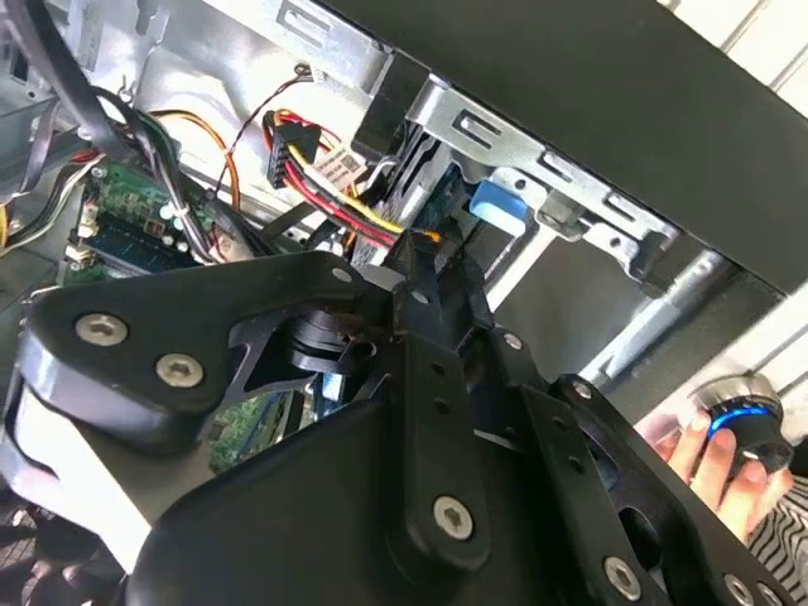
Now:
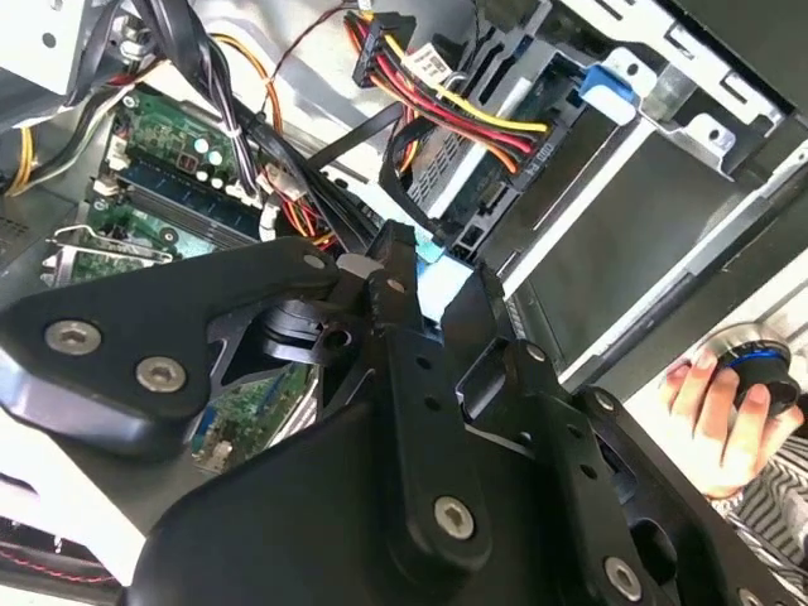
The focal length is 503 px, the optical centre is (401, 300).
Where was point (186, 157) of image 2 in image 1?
[152, 223]
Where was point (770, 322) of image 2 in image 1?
[758, 377]
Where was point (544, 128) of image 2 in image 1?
[438, 238]
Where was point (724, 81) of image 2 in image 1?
[607, 200]
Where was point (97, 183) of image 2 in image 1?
[69, 249]
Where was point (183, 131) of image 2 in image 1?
[150, 198]
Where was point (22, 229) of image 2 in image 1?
[3, 289]
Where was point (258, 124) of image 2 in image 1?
[207, 200]
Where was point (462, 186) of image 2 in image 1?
hidden
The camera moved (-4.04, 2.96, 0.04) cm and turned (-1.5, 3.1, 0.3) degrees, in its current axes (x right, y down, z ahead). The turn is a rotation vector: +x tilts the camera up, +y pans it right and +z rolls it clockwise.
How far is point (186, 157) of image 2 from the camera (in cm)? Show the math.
In image 1: (152, 223)
Lens distortion: small
Without the rotation = (152, 223) rotated by (1.5, -3.1, -0.3) degrees = (115, 208)
Disparity in x = 115 − 186 = -71 px
Pixels from centre = 115 − 401 = -286 px
Depth = (focal length × move right − pixels from centre × move ahead) / disparity = (503 × (-4.04) − (-286) × 0.04) / (-71) = (-2032.12 − (-11.44)) / (-71) = -2020.68 / (-71) = 28.5 cm
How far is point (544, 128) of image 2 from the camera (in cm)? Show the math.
In image 1: (438, 238)
Lens distortion: small
Without the rotation = (438, 238) rotated by (1.5, -3.1, -0.3) degrees = (410, 225)
Disparity in x = 410 − 544 = -134 px
Pixels from centre = 410 − 401 = 9 px
Depth = (focal length × move right − pixels from centre × move ahead) / disparity = (503 × (-4.04) − 9 × 0.04) / (-134) = (-2032.12 − 0.36) / (-134) = -2032.48 / (-134) = 15.2 cm
